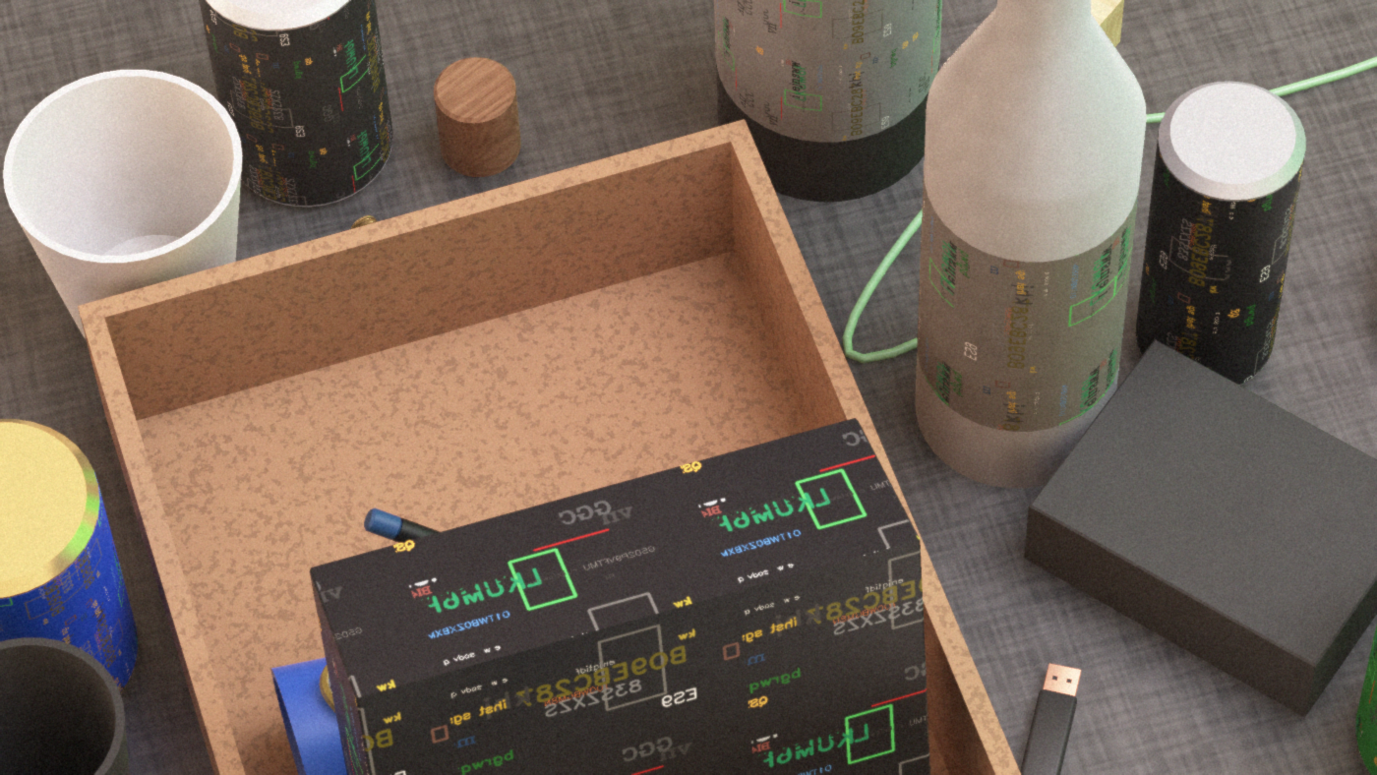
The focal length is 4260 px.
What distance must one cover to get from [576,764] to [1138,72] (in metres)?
0.461

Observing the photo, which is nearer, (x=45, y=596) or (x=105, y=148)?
(x=45, y=596)

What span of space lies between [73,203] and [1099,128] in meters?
0.426

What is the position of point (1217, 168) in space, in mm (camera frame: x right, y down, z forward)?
(189, -78, 1523)

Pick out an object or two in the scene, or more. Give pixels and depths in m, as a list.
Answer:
- box (1218, 526): 1.553 m
- can (1221, 226): 1.535 m

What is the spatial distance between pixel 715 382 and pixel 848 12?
0.155m

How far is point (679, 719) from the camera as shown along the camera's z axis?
1397 millimetres

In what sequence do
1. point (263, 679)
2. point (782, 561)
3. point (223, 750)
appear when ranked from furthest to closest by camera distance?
point (263, 679) > point (223, 750) > point (782, 561)

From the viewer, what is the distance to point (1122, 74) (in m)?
1.455

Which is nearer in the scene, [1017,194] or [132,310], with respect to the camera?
[1017,194]

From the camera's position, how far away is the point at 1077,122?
1439 mm

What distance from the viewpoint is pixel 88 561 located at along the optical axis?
4.883 ft

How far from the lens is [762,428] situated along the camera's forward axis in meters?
1.623

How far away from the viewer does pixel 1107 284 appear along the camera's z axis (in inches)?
59.65

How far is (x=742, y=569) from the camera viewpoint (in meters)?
1.373

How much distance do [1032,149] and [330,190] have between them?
0.348m

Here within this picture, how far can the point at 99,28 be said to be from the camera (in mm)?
1740

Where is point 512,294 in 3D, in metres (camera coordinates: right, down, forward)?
(-0.068, -0.036, 1.644)
